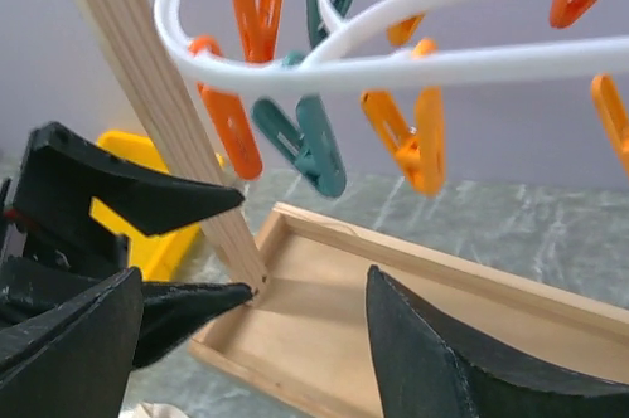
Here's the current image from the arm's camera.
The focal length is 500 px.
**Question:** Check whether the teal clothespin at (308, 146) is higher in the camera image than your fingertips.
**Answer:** yes

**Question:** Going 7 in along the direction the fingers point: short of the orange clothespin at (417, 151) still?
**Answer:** no

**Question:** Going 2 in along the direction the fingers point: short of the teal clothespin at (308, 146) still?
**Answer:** yes

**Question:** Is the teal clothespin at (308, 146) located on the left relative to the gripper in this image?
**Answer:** no

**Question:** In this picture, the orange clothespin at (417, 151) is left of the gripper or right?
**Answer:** right

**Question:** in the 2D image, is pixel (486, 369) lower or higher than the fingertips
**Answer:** lower

